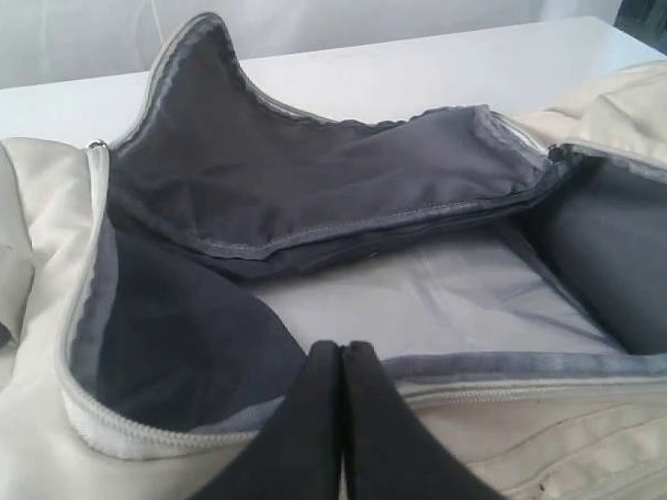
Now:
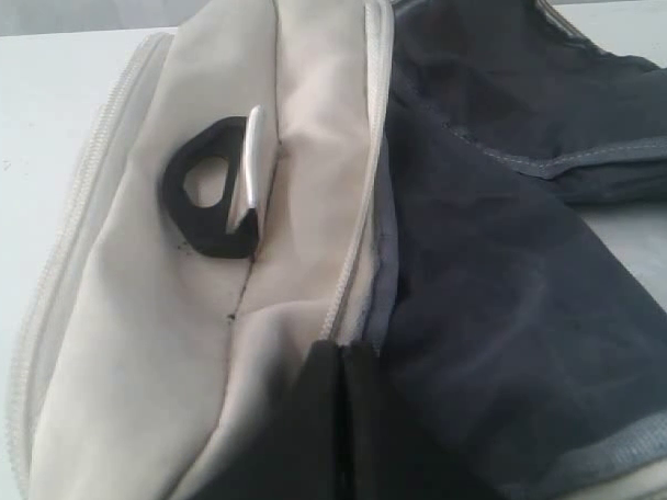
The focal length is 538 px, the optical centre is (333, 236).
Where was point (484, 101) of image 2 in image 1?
[210, 202]
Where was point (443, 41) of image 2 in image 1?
[168, 161]
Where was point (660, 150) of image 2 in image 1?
[331, 233]
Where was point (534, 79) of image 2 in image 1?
[257, 166]
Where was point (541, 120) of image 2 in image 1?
[258, 208]
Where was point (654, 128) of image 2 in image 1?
[330, 212]
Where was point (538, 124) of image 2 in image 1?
[256, 212]
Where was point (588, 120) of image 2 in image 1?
[291, 205]
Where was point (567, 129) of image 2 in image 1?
[276, 215]
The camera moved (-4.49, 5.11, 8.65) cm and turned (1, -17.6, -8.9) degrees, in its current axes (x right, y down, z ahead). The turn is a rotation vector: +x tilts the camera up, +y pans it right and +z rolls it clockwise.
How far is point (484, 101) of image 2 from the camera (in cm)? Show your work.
Match in image 1: (210, 202)
Lens distortion: small
With the camera's turn undone = (210, 202) rotated by (-1, 17.6, 8.9) degrees = (383, 207)
Parallax in y = 207 - 101 = 106 px
Pixels from centre = 207 - 236 = -29 px
Depth = (focal length * move down - pixels from centre * move ahead) / parallax = (538 * 5.11 - (-29) * 8.65) / 106 = (2749.18 - (-250.85)) / 106 = 3000.03 / 106 = 28.3 cm
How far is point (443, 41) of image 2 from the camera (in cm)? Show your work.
Match in image 1: (168, 161)
Lens distortion: small
With the camera's turn undone = (168, 161) rotated by (-1, 17.6, 8.9) degrees = (350, 162)
Parallax in y = 162 - 41 = 121 px
Pixels from centre = 162 - 236 = -74 px
Depth = (focal length * move down - pixels from centre * move ahead) / parallax = (538 * 5.11 - (-74) * 8.65) / 121 = (2749.18 - (-640.1)) / 121 = 3389.28 / 121 = 28.0 cm
